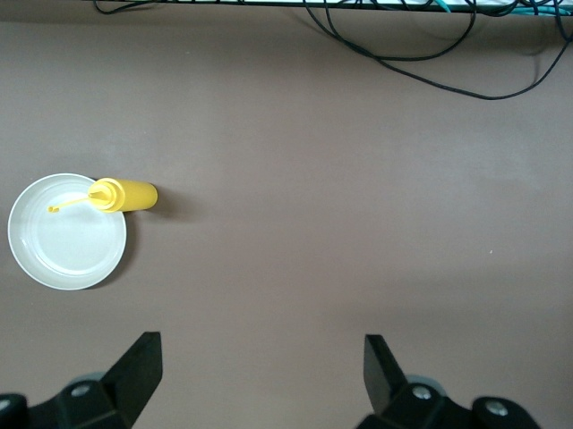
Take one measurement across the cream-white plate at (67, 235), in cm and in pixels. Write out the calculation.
True span ≈ 19.9 cm
Edges: (26, 187), (103, 278)
Span in pixels = √((103 - 26)² + (278 - 187)²) = 119 px
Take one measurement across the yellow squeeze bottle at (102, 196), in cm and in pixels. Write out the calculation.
True span ≈ 4.4 cm
Edges: (102, 178), (102, 211)
Span in pixels = 211 - 178 = 33 px
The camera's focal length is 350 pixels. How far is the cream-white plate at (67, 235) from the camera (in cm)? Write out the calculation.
Depth = focal length · true span / span in pixels = 350 · 19.9 / 119 = 58.5 cm
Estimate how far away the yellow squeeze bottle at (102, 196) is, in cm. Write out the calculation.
Depth = focal length · true span / span in pixels = 350 · 4.4 / 33 = 46.7 cm
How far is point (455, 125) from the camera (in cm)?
60.8
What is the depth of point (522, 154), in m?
0.61
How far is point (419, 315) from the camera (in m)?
0.62
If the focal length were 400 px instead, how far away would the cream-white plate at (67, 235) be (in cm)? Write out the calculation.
Depth = focal length · true span / span in pixels = 400 · 19.9 / 119 = 66.9 cm
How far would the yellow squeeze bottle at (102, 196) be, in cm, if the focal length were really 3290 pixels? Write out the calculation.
Depth = focal length · true span / span in pixels = 3290 · 4.4 / 33 = 438.7 cm
